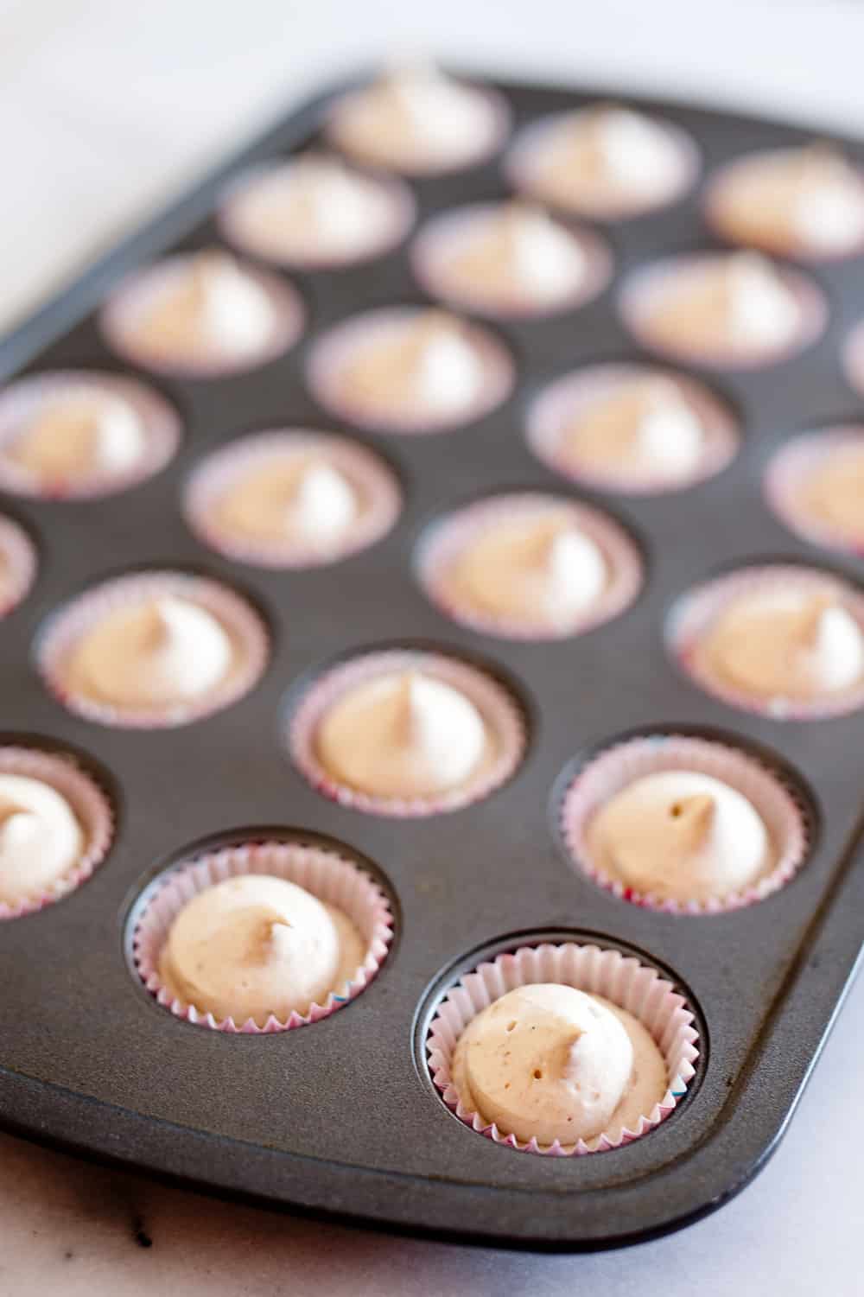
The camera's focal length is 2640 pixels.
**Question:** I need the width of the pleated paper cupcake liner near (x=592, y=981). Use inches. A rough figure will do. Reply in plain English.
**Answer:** Probably around 2 inches.

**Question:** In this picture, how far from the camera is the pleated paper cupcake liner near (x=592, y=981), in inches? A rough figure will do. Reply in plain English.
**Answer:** Roughly 18 inches.

